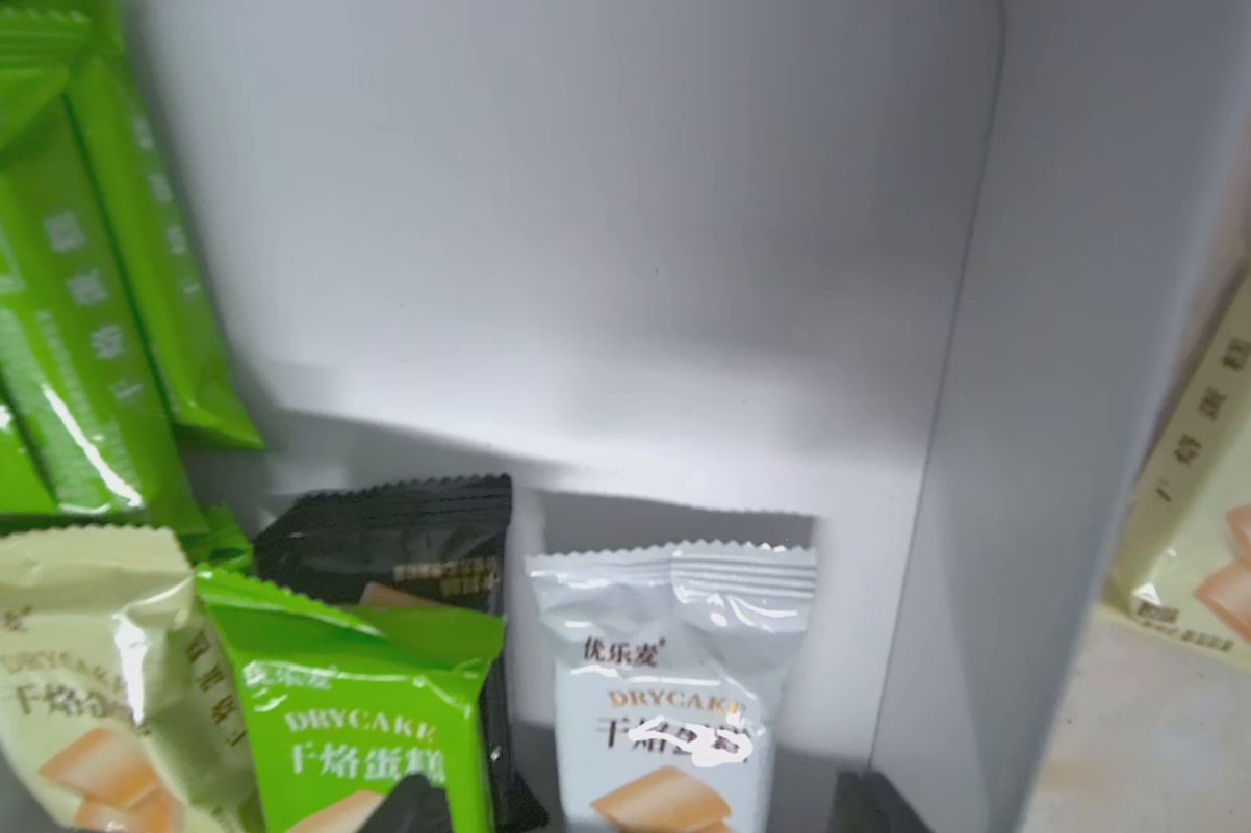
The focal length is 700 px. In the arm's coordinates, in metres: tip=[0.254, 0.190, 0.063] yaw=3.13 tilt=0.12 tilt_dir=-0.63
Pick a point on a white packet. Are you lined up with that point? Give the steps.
White packet: pixel (665, 700)
Going straight down, the gripper lands at: (671, 574)
Gap right in the picture ≈ -0.001 m
Gap up in the picture ≈ -0.023 m
Picture right, in the arm's axes = (cos(yaw), sin(yaw)) = (cos(3.13), sin(3.13)) = (-1.000, 0.012)
Picture up, in the arm's axes = (-sin(yaw), cos(yaw)) = (-0.012, -1.000)
Move = gap right * picture right + gap up * picture up = -0.001 * (-1.000, 0.012) + (-0.023) * (-0.012, -1.000) = (0.001, 0.023) m
New position = tip + move = (0.254, 0.190) + (0.001, 0.023) = (0.255, 0.213) m
Distance to move = sqrt(0.001^2 + 0.023^2) = 0.023 m
Lined up (within 0.02 m)? 0.023 >= 0.02, so no
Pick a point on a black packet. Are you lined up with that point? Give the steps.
Black packet: pixel (393, 535)
Going straight down, the gripper lands at: (671, 574)
Gap right in the picture ≈ -0.053 m
Gap up in the picture ≈ 0.006 m
Picture right, in the arm's axes = (cos(yaw), sin(yaw)) = (cos(3.13), sin(3.13)) = (-1.000, 0.012)
Picture up, in the arm's axes = (-sin(yaw), cos(yaw)) = (-0.012, -1.000)
Move = gap right * picture right + gap up * picture up = -0.053 * (-1.000, 0.012) + 0.006 * (-0.012, -1.000) = (0.053, -0.007) m
New position = tip + move = (0.254, 0.190) + (0.053, -0.007) = (0.307, 0.183) m
Distance to move = sqrt(0.053^2 + (-0.007)^2) = 0.053 m
Lined up (within 0.02 m)? 0.053 >= 0.02, so no
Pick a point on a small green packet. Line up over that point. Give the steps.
Small green packet: pixel (362, 700)
Going straight down, the gripper lands at: (671, 574)
Gap right in the picture ≈ -0.050 m
Gap up in the picture ≈ -0.009 m
Picture right, in the arm's axes = (cos(yaw), sin(yaw)) = (cos(3.13), sin(3.13)) = (-1.000, 0.012)
Picture up, in the arm's axes = (-sin(yaw), cos(yaw)) = (-0.012, -1.000)
Move = gap right * picture right + gap up * picture up = -0.050 * (-1.000, 0.012) + (-0.009) * (-0.012, -1.000) = (0.050, 0.008) m
New position = tip + move = (0.254, 0.190) + (0.050, 0.008) = (0.304, 0.198) m
Distance to move = sqrt(0.050^2 + 0.008^2) = 0.051 m
Lined up before the move (within 0.02 m)? 0.051 >= 0.02, so no
